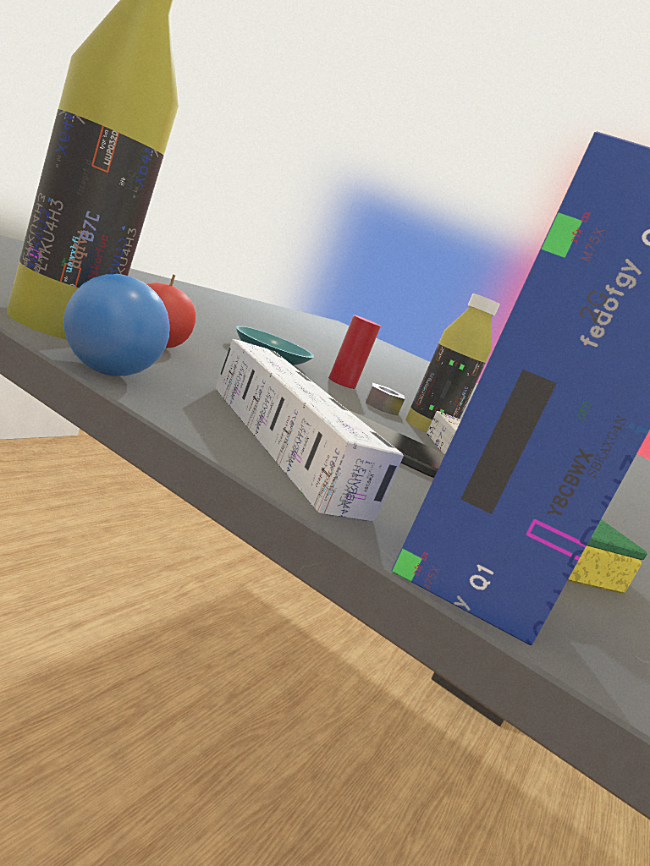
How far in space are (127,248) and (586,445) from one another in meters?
0.359

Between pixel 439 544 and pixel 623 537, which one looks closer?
pixel 439 544

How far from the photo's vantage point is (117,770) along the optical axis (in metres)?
1.247

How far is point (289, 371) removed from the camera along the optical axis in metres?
0.439

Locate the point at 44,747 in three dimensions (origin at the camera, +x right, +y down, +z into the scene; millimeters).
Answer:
(-560, 627, 1235)

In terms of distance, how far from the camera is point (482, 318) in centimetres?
63.5

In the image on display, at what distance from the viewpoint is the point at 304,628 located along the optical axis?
1.980 m

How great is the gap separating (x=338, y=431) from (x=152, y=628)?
1548mm

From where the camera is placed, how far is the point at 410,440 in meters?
0.549

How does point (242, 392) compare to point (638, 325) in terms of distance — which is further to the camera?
point (242, 392)

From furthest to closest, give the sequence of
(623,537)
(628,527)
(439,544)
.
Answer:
(628,527)
(623,537)
(439,544)

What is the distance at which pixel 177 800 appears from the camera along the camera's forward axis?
4.057 feet

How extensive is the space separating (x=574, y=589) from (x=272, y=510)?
191 millimetres

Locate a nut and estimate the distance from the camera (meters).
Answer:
(385, 399), 0.669 meters

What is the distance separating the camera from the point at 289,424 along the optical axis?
37.4cm

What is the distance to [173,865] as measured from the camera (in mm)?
1111

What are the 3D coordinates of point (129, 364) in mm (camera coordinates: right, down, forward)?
(-126, -44, 398)

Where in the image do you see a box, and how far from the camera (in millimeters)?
(548, 409), 262 millimeters

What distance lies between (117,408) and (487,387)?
0.221 meters
